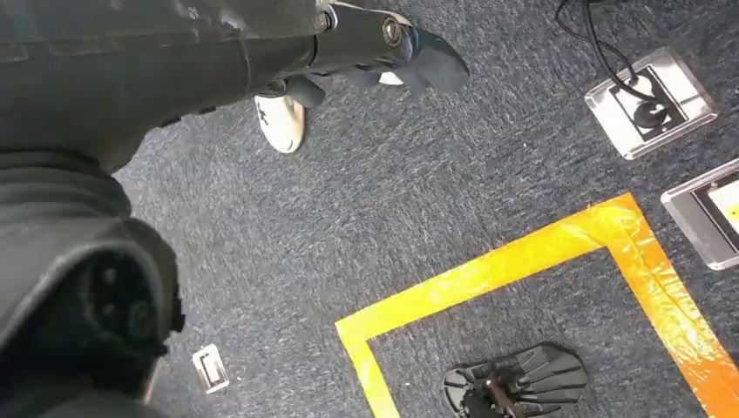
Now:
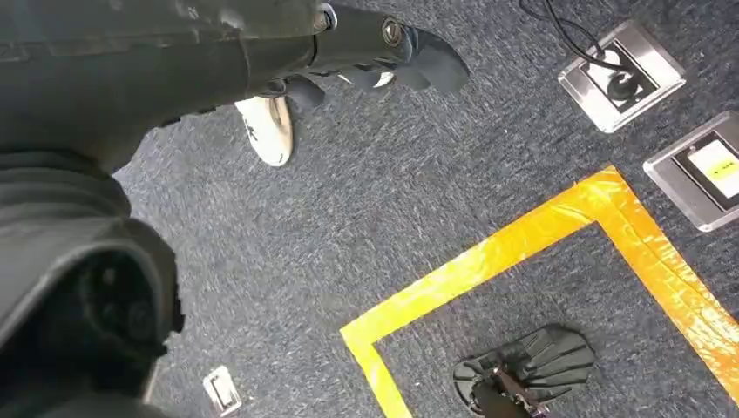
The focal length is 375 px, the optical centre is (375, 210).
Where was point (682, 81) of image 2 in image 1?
[712, 116]
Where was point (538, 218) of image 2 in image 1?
[547, 236]
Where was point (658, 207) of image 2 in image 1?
[670, 240]
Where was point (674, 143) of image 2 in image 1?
[696, 178]
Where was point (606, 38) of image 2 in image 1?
[639, 63]
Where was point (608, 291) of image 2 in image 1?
[609, 316]
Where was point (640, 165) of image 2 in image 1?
[658, 196]
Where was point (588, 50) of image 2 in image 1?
[620, 73]
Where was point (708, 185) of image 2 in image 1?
[725, 224]
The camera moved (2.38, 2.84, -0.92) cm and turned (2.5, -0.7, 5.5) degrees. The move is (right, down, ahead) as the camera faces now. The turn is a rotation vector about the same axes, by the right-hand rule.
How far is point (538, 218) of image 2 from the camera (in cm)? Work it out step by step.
Match in image 1: (547, 236)
Lens distortion: small
Without the rotation = (547, 236) rotated by (-2.5, 0.7, -5.5) degrees = (556, 236)
Disparity in x = 556 - 538 = 18 px
Pixels from centre = 556 - 375 = 181 px
Depth = (focal length · move right - pixels from centre · move ahead) / disparity = (375 · 2.38 - 181 · (-0.92)) / 18 = (892.5 - (-166.52)) / 18 = 1059.02 / 18 = 58.8 cm
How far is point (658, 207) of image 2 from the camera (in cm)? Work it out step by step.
Match in image 1: (670, 240)
Lens distortion: small
Without the rotation = (670, 240) rotated by (-2.5, 0.7, -5.5) degrees = (681, 228)
Disparity in x = 681 - 658 = 23 px
Pixels from centre = 681 - 375 = 306 px
Depth = (focal length · move right - pixels from centre · move ahead) / disparity = (375 · 2.38 - 306 · (-0.92)) / 23 = (892.5 - (-281.52)) / 23 = 1174.02 / 23 = 51.0 cm
